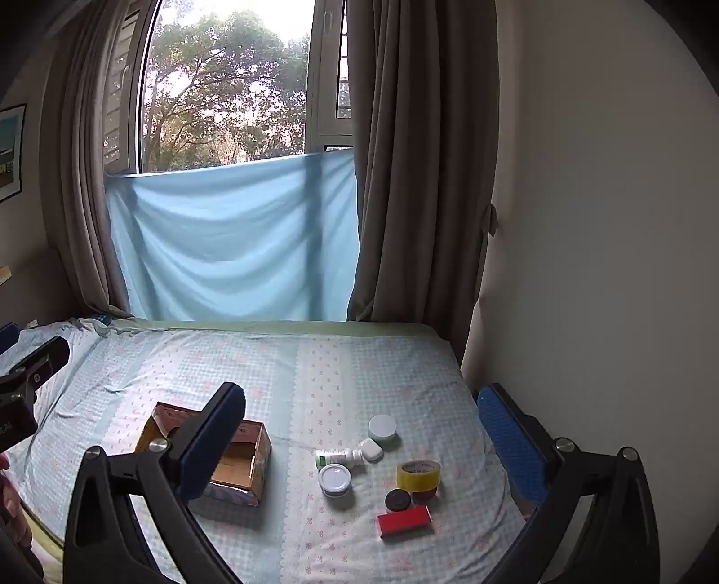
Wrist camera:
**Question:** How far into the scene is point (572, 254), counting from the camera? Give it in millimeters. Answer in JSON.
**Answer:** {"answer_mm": 512}

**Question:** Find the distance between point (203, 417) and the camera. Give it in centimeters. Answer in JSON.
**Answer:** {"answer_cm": 8.2}

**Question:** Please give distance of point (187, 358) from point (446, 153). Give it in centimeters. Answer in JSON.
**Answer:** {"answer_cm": 112.8}

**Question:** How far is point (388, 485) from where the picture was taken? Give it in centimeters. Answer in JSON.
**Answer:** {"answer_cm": 52.5}

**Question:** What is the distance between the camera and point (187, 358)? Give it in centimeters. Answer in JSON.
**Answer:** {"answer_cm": 82.7}

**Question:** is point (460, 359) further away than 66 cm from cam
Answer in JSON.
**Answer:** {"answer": true}

